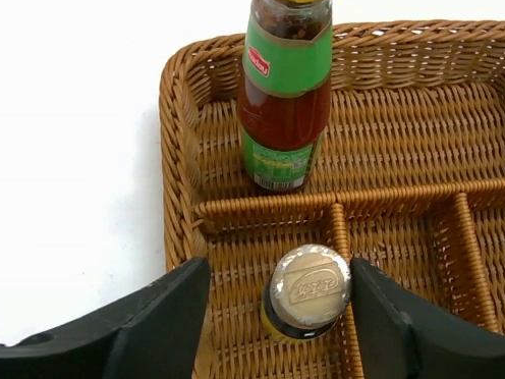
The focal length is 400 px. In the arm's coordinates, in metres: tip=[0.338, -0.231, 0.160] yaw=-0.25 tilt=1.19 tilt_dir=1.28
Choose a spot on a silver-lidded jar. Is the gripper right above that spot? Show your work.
Silver-lidded jar: at (307, 292)
Spot straight below the gripper: (277, 266)
Error right in the image ≈ 0.010 m
Error up in the image ≈ -0.011 m
Image right, in the arm's axes = (cos(yaw), sin(yaw)) = (cos(-0.25), sin(-0.25)) = (0.969, -0.247)
Image up, in the arm's axes = (-sin(yaw), cos(yaw)) = (0.247, 0.969)
Move = error right · image right + error up · image up = 0.010 · (0.969, -0.247) + (-0.011) · (0.247, 0.969) = (0.007, -0.013) m
Goal = tip + move = (0.338, -0.231) + (0.007, -0.013) = (0.345, -0.244) m
Distance to move = √(0.007² + (-0.013)²) = 0.015 m
Lined up (within 0.02 m)? 0.015 < 0.02, so yes
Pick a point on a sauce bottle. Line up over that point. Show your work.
Sauce bottle: at (284, 87)
Spot straight below the gripper: (277, 266)
Error right in the image ≈ 0.004 m
Error up in the image ≈ 0.082 m
Image right, in the arm's axes = (cos(yaw), sin(yaw)) = (cos(-0.25), sin(-0.25)) = (0.969, -0.247)
Image up, in the arm's axes = (-sin(yaw), cos(yaw)) = (0.247, 0.969)
Move = error right · image right + error up · image up = 0.004 · (0.969, -0.247) + 0.082 · (0.247, 0.969) = (0.024, 0.078) m
Goal = tip + move = (0.338, -0.231) + (0.024, 0.078) = (0.362, -0.153) m
Distance to move = √(0.024² + 0.078²) = 0.082 m
Already lined up (within 0.02 m)? 0.082 ≥ 0.02, so no
